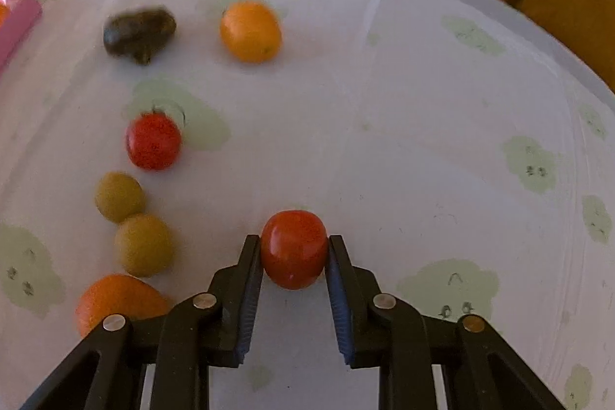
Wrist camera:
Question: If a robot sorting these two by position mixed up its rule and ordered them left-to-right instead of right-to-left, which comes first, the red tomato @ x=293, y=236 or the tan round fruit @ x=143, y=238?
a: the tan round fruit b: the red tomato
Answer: a

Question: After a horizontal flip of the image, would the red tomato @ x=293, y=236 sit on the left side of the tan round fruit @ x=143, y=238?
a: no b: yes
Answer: b

